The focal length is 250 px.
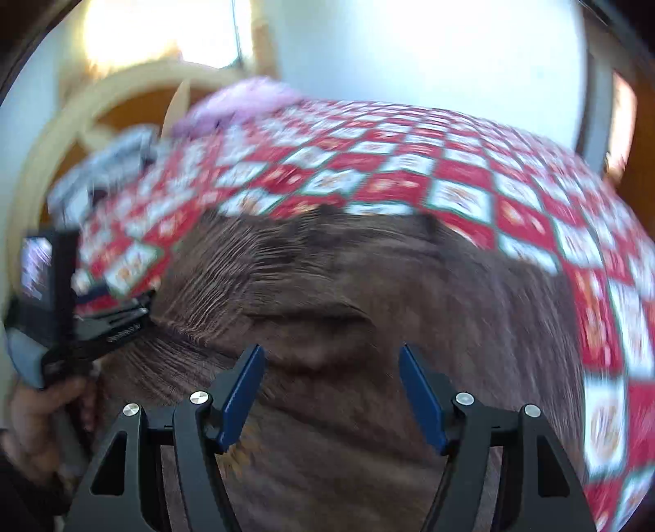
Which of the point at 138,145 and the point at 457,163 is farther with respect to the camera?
the point at 138,145

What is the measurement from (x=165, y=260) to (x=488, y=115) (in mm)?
2147

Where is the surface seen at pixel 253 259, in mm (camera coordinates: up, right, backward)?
(21, -73, -230)

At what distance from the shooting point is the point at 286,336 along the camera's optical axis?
0.17 metres

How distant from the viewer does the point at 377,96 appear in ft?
5.15

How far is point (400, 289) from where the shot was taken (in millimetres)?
180

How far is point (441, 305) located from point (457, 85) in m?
2.02

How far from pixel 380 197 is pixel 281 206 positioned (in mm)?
128

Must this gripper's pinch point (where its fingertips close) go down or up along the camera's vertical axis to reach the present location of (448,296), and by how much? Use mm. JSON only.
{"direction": "up", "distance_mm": 25}

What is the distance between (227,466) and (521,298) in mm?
239

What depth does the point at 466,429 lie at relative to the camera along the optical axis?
0.05 m

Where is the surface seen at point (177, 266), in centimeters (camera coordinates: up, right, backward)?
(1.6, -15.8, -22.6)

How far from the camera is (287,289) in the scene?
0.20m

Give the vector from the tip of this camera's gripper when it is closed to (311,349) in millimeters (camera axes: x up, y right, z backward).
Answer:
(-7, -13, -27)

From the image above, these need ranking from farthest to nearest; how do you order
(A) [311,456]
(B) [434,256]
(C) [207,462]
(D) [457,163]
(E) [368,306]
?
(D) [457,163] > (B) [434,256] > (E) [368,306] > (A) [311,456] > (C) [207,462]

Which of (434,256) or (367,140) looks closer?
(434,256)

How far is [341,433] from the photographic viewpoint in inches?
4.71

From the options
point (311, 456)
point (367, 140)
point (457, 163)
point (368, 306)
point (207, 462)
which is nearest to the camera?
point (207, 462)

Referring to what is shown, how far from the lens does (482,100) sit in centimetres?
125.1

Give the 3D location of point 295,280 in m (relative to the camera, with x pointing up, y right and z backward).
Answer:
(0.001, -0.027, -0.199)

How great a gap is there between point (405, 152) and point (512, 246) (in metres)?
0.29

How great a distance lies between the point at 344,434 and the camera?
0.390 ft

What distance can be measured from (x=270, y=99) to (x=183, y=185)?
2.710ft

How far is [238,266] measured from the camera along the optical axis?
22.6 cm

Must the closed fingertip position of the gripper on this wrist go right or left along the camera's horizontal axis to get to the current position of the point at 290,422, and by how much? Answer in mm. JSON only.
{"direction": "left", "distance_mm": 24}

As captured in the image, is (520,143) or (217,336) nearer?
(217,336)

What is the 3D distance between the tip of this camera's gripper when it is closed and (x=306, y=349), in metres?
0.03
